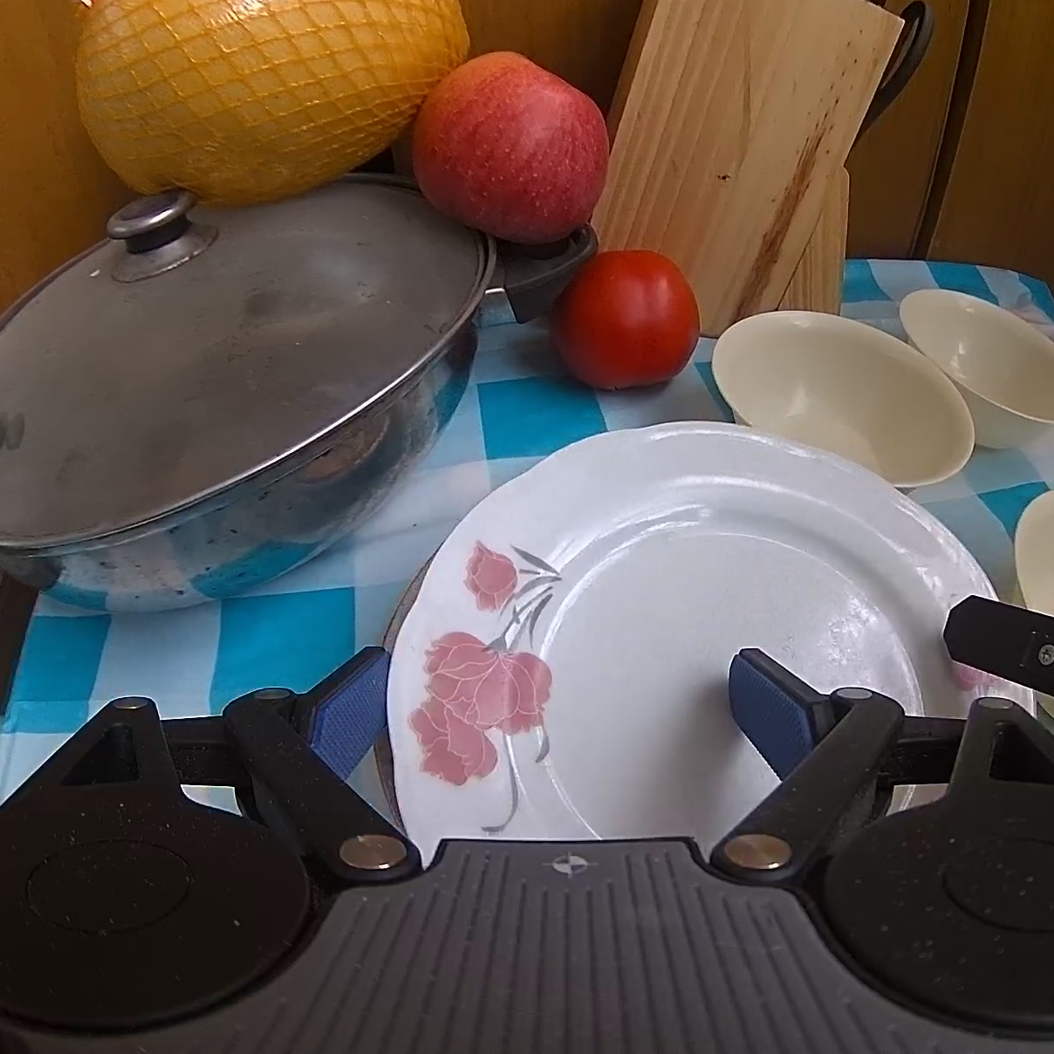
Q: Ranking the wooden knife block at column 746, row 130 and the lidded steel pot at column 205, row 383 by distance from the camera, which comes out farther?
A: The farther one is the wooden knife block.
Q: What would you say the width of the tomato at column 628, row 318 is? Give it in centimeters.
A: Just about 6.7 centimeters.
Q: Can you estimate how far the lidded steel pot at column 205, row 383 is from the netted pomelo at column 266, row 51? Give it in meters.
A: I'd say 0.115 meters.
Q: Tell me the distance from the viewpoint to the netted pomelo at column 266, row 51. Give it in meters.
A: Around 0.161 meters.
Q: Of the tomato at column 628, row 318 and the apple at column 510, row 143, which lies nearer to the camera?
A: It looks like the apple is nearer.
